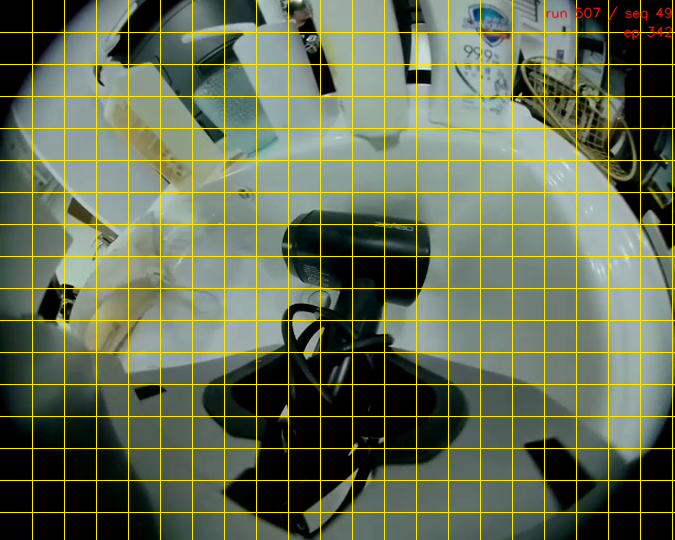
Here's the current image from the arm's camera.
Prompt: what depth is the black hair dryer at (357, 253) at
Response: approx. 107 mm

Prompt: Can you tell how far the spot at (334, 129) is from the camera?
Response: approx. 121 mm

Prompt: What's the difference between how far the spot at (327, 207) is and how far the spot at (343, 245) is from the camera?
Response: approx. 55 mm

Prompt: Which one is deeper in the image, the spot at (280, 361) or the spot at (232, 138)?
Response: the spot at (232, 138)

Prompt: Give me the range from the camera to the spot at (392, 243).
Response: approx. 103 mm

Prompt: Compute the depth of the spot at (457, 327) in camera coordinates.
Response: approx. 152 mm

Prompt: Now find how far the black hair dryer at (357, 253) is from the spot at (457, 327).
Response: approx. 154 mm

